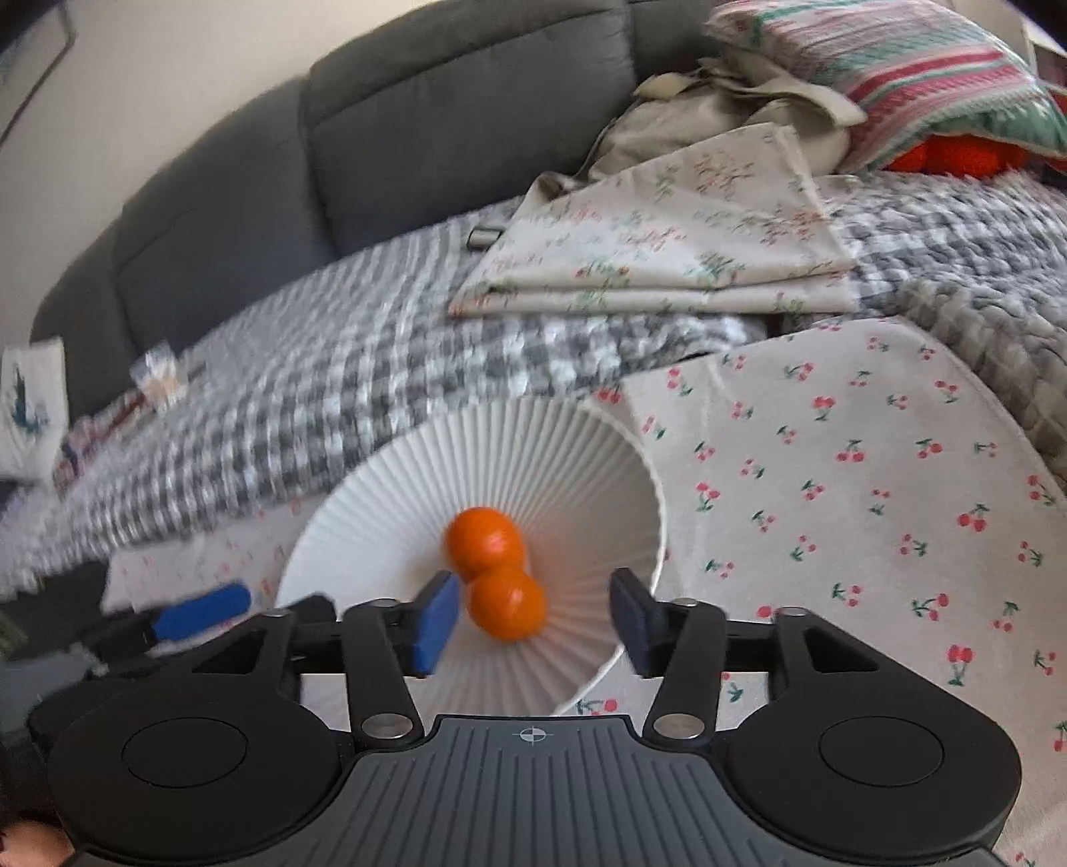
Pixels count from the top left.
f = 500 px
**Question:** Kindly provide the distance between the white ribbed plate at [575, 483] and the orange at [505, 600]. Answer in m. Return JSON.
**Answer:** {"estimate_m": 0.076}

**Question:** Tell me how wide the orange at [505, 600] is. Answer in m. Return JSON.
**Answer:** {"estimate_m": 0.038}

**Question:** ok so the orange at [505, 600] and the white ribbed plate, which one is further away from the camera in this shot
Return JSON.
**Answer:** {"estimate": "white ribbed plate"}

